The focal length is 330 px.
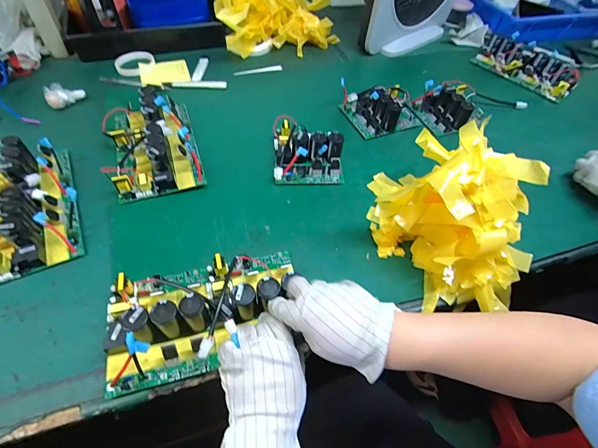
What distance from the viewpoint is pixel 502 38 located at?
884mm

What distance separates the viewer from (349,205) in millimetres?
563

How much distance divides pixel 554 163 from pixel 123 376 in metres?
0.80

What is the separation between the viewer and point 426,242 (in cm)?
48.2

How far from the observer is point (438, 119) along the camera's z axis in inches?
27.54

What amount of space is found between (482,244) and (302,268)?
9.30 inches

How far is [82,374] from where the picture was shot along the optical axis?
0.38m

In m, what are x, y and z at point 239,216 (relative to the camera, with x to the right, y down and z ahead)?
(-0.095, -0.012, 0.528)

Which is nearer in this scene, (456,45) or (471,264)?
(471,264)

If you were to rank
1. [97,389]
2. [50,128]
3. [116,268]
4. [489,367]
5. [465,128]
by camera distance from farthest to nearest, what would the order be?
[50,128] > [116,268] > [465,128] > [97,389] > [489,367]

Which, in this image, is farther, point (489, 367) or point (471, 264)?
point (471, 264)

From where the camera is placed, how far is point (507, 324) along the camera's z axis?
12.53 inches

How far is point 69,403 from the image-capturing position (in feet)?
1.18

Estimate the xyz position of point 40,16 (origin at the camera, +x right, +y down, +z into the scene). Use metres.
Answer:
(-0.568, -0.457, 0.718)

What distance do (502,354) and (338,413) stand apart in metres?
0.27

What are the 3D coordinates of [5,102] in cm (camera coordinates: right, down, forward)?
(-57.8, -23.9, 64.2)

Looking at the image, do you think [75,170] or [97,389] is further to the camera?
[75,170]

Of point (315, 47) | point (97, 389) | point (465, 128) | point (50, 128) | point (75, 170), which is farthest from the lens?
point (315, 47)

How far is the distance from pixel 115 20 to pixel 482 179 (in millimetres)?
864

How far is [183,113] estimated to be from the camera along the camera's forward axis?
669 mm

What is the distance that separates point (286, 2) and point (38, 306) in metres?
0.87

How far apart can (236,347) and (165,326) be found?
4.12 inches

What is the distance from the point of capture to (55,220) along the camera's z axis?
485 millimetres
